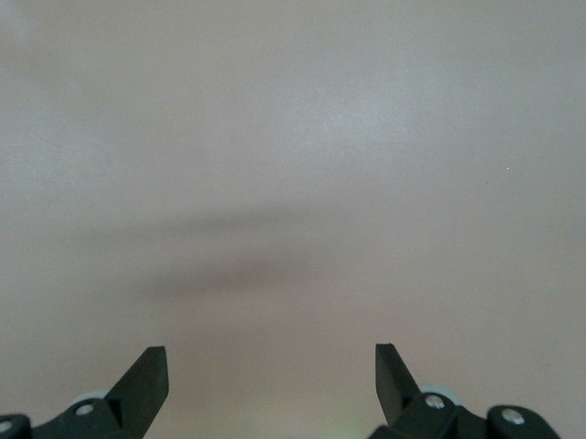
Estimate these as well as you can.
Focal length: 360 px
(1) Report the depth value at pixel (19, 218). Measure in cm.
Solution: 63 cm.
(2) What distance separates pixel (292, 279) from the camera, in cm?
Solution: 64 cm.
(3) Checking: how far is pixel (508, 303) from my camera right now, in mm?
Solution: 636 mm.
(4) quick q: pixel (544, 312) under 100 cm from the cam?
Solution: Yes.
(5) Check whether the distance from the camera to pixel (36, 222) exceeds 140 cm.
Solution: No.
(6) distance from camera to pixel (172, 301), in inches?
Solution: 26 in.
